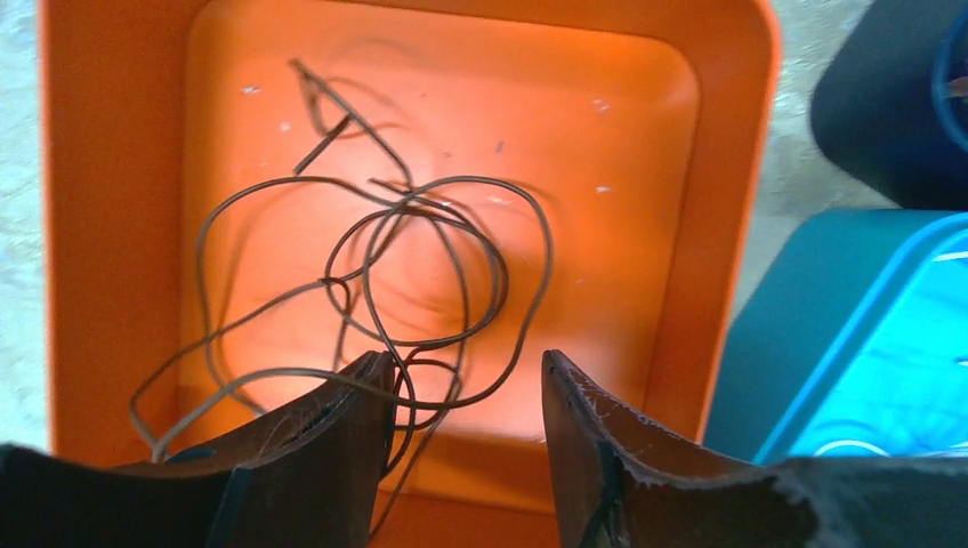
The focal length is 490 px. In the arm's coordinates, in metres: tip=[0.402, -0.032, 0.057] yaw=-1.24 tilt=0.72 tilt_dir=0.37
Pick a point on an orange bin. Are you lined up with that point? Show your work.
Orange bin: pixel (589, 99)
Where the gripper would land if lowered straight down: (474, 332)
Gap right in the image ≈ 0.041 m
Gap up in the image ≈ 0.084 m
Image right, in the arm's axes = (cos(yaw), sin(yaw)) = (cos(-1.24), sin(-1.24)) = (0.325, -0.946)
Image up, in the arm's axes = (-sin(yaw), cos(yaw)) = (0.946, 0.325)
Move = gap right × image right + gap up × image up = 0.041 × (0.325, -0.946) + 0.084 × (0.946, 0.325) = (0.093, -0.011) m
Goal = tip + move = (0.402, -0.032) + (0.093, -0.011) = (0.495, -0.043) m
Length of the move = √(0.093² + (-0.011)²) = 0.094 m
Lined up (within 0.02 m)? 0.094 ≥ 0.02, so no
